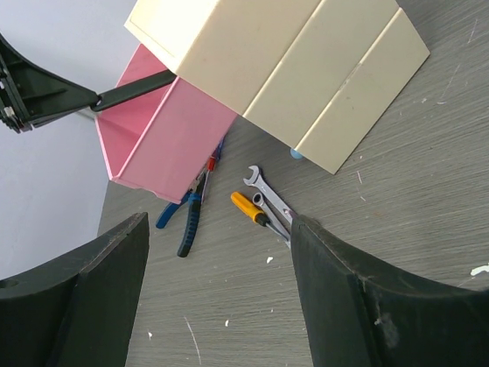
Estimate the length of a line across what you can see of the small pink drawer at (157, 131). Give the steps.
Physical span ~ 10.5 cm
Edges: (122, 184), (189, 84)
Apparent span = sqrt((189 - 122)**2 + (184 - 84)**2) = 120 px
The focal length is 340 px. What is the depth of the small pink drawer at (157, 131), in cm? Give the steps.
Distance = focal length * physical span / apparent span = 340 * 10.5 / 120 = 29.8 cm
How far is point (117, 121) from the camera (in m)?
0.419
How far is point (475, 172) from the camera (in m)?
0.305
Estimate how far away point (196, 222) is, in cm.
58.5
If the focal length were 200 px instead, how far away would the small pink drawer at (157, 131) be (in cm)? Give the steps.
Distance = focal length * physical span / apparent span = 200 * 10.5 / 120 = 17.5 cm
